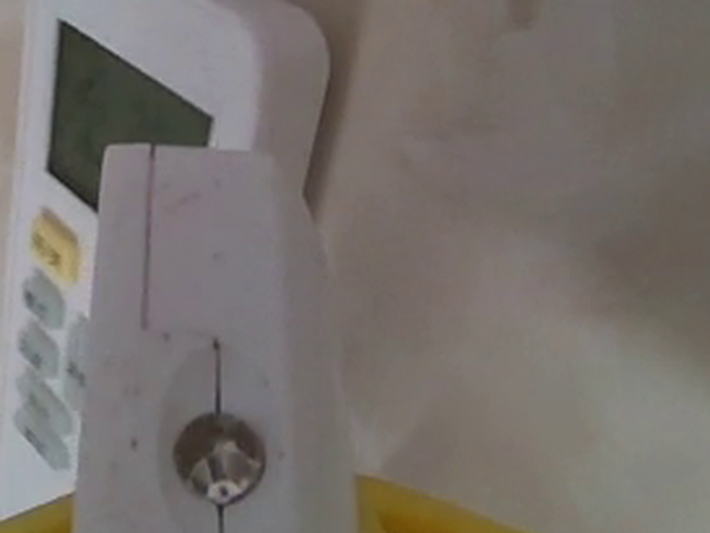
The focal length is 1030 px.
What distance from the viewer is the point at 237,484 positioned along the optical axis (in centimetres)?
6.5

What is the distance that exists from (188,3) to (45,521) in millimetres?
73

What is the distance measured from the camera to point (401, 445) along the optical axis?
14.4 centimetres

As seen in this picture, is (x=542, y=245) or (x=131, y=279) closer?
(x=131, y=279)

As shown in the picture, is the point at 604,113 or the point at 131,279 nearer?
the point at 131,279

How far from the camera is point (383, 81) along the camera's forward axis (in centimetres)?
13.0

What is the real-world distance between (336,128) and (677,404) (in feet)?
0.177

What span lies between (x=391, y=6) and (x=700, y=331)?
0.052 metres

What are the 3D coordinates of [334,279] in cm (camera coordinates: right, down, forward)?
(-0.3, 0.2, 14.5)

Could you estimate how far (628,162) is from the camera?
0.363 ft

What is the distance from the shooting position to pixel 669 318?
11.2cm

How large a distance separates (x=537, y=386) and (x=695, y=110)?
3.8cm

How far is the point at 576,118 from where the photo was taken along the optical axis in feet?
0.372

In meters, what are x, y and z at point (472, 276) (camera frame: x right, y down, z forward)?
(0.014, 0.001, 0.129)

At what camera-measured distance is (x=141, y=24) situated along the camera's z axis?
13.7cm

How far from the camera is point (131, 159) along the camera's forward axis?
81mm

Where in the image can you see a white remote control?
[136, 131]

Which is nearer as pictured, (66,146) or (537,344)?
(537,344)
